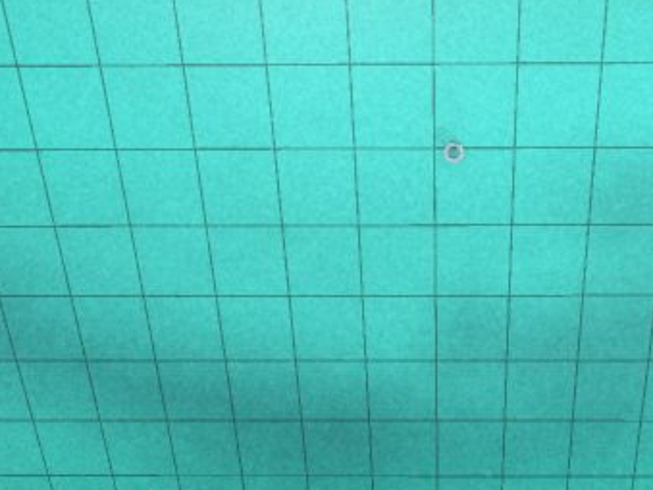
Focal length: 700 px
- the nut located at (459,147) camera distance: 35.7 centimeters
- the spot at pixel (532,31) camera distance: 33.8 centimeters
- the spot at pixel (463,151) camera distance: 35.8 centimeters
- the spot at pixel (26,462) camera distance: 47.3 centimeters
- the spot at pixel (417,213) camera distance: 37.7 centimeters
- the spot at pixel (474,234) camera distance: 37.6 centimeters
